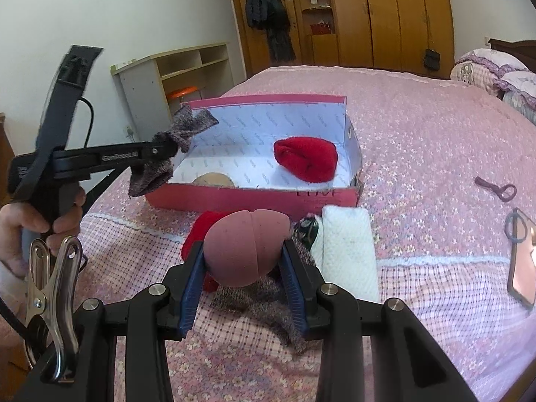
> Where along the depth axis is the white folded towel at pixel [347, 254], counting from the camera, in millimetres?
About 174 millimetres.
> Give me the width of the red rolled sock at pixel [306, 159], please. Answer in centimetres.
About 8 centimetres.
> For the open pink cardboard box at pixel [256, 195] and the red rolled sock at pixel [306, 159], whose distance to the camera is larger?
The red rolled sock.
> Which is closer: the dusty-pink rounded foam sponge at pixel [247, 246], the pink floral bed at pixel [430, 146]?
The dusty-pink rounded foam sponge.
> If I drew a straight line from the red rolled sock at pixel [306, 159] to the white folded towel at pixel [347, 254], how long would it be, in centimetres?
About 14 centimetres.
